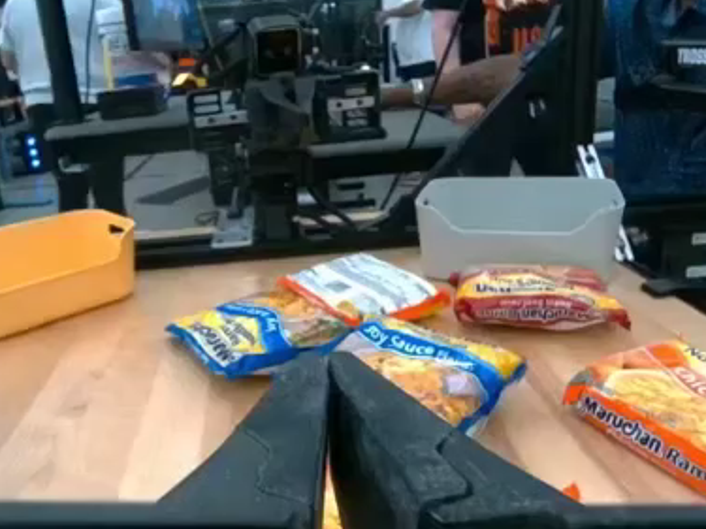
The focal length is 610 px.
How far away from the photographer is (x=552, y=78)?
74.8cm

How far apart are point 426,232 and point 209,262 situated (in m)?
0.27

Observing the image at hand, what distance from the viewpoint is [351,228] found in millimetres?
785

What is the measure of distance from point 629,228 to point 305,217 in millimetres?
407

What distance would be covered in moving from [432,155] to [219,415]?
2.594 ft

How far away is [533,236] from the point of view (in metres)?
0.60

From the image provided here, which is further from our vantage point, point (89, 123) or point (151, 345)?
point (89, 123)

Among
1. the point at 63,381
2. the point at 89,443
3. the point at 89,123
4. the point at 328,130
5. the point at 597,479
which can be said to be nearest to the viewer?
the point at 597,479

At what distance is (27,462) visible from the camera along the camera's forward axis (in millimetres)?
374

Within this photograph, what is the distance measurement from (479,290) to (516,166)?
0.33m

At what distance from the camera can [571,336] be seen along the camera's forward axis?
1.717 feet

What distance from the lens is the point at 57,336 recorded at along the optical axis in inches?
21.92

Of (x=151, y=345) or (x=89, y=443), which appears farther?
(x=151, y=345)

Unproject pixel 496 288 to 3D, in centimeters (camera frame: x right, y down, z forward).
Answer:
(11.8, 2.1, 53.1)

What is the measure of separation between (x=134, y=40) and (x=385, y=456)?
103.6cm

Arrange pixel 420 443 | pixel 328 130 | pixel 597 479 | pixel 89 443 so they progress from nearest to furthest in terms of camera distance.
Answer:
1. pixel 420 443
2. pixel 597 479
3. pixel 89 443
4. pixel 328 130

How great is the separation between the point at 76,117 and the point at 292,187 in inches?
23.09

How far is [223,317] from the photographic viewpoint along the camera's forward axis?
506 mm

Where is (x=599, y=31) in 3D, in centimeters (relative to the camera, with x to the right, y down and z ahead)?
(26.8, -25.7, 71.7)

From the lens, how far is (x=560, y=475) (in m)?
0.36

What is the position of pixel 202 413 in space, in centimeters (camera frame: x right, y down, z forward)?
(-10.9, 10.7, 42.7)

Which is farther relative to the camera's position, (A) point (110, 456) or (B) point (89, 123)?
(B) point (89, 123)

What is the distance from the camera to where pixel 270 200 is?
0.74 meters
